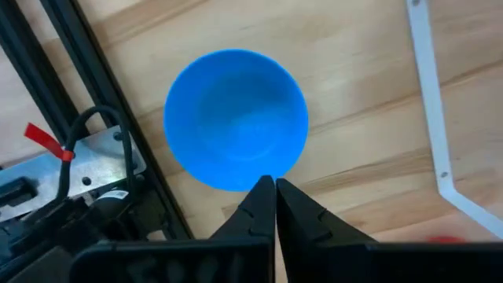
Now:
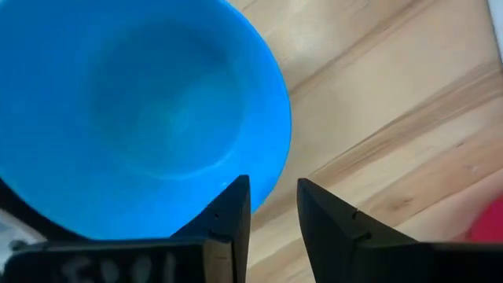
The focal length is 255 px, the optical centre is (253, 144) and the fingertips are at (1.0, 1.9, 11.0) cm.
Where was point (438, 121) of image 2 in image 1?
[391, 174]
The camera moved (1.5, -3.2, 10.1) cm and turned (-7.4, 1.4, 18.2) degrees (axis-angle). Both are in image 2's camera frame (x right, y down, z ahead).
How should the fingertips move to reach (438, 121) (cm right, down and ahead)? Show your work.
In image 1: (391, 174)
Lens distortion: small
Corrected for the turn = (391, 174) rotated by (7.4, -1.4, -18.2) degrees = (381, 98)
Shift in x = 381 - 438 = -57 px
Pixels from centre = 381 - 253 = 128 px
Depth = (focal length * move right - pixels from centre * move ahead) / shift = (255 * 1.5 - 128 * 10.1) / (-57) = (382.5 - 1292.8) / (-57) = -910.3 / (-57) = 16.0 cm
Right of the camera = (x - centre x) * depth / focal length = (438 - 253) * 16.0 / 255 = 11.6 cm
Down from the camera = (y - centre y) * depth / focal length = (121 - 144) * 16.0 / 255 = -1.4 cm
From the fingertips = (right, down, depth) - fingertips = (11.6, -1.4, 16.0) - (1.0, 1.9, 11.0) = (10.6, -3.3, 5.0) cm
Would the fingertips close on that exact spot? no
